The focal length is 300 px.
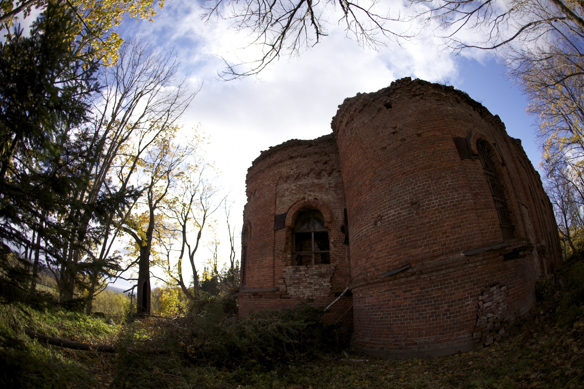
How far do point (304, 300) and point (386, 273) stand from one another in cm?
368

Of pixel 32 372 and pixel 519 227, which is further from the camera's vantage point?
pixel 519 227

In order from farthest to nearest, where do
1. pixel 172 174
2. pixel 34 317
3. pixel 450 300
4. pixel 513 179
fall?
1. pixel 172 174
2. pixel 513 179
3. pixel 34 317
4. pixel 450 300

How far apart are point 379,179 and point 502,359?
4154mm

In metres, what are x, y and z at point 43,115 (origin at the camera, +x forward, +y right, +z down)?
(4.29, -3.57, -1.13)

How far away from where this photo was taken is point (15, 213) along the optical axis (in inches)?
152

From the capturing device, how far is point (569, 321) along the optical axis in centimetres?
448

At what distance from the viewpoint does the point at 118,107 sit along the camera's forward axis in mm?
12625

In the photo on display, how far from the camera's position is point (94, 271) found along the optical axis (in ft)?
15.5

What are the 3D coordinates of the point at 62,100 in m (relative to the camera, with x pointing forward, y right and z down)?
(4.58, -3.52, -1.45)

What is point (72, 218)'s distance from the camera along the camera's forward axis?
4891 millimetres

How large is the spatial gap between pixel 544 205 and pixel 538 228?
4620 millimetres

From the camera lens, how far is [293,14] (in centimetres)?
462

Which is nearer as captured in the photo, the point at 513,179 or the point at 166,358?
the point at 166,358

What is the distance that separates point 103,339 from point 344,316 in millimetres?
7278

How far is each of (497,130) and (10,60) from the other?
11.8 metres

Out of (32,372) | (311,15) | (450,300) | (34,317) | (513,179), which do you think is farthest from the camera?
(513,179)

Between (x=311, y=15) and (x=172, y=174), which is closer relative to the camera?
(x=311, y=15)

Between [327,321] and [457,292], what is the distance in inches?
163

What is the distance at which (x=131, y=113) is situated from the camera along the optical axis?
13.1 meters

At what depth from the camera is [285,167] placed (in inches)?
448

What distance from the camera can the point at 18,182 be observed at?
4.32m

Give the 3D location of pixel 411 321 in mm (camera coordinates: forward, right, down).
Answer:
(5957, 2391, 2543)
